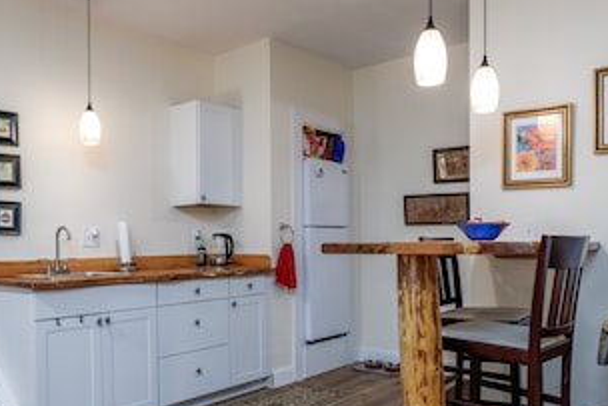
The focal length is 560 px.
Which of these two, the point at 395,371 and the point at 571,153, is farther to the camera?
the point at 395,371

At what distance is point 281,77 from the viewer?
443 centimetres

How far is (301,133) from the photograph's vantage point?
4.54m

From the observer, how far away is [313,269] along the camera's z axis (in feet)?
14.9

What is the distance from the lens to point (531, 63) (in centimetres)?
318

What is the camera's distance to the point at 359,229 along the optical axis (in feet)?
16.7

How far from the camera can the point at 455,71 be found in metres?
4.56

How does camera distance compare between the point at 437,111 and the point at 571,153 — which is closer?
the point at 571,153

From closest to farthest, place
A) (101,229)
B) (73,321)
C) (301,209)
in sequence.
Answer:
1. (73,321)
2. (101,229)
3. (301,209)

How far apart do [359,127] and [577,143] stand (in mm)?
2371

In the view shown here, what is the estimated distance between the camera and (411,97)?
484 cm

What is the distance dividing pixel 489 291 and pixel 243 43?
259cm

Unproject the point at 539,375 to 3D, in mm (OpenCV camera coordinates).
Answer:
(781, 580, 1875)

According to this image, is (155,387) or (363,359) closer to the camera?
(155,387)

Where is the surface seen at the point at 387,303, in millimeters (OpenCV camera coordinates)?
(710, 881, 4852)

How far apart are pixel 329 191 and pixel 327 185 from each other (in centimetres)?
6

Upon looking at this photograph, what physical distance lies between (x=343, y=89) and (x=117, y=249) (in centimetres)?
244

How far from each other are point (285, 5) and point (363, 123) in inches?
64.2

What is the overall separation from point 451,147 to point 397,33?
0.98 m

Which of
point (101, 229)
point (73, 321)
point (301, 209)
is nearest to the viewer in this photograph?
point (73, 321)

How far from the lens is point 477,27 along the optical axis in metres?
3.38

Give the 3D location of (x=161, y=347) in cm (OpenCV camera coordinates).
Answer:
(-89, 90, 337)

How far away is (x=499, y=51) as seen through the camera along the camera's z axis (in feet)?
10.8
